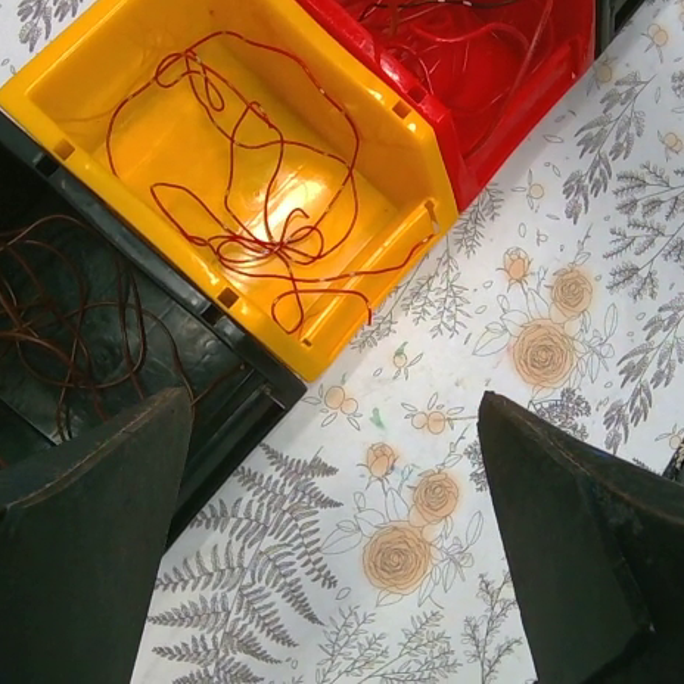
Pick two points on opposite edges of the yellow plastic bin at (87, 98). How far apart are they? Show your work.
Actual span ~ 17.8 cm
Edges: (95, 4), (397, 281)
Span in the image = sqrt((397 - 95)**2 + (281 - 4)**2) = 410 px
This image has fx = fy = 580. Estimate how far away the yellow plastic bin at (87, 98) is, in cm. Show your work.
Distance = focal length * actual span / span in the image = 580 * 17.8 / 410 = 25.2 cm
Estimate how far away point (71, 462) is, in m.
0.093
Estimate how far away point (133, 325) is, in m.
0.307
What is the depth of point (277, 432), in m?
0.320
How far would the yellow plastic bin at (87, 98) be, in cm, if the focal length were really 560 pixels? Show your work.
Distance = focal length * actual span / span in the image = 560 * 17.8 / 410 = 24.3 cm
